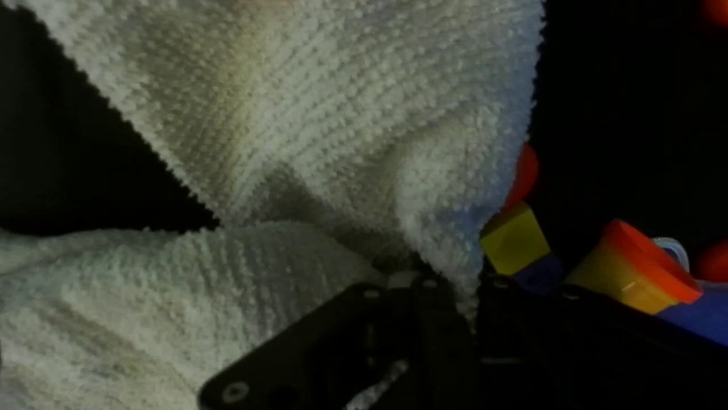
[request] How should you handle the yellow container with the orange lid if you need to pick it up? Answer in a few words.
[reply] Grip its sides gently but firmly.
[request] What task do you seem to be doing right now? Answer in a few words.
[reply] Grasping or moving a white cloth.
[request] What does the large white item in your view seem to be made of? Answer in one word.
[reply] Fabric
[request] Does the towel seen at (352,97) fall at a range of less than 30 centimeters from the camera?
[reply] yes
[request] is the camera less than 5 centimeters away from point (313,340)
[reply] no
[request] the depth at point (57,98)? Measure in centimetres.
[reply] 14.2 centimeters
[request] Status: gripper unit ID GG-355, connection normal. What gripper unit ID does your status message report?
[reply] The status message reports gripper unit ID GG-355.
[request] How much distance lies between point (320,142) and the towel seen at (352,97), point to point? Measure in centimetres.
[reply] 1.8 centimeters
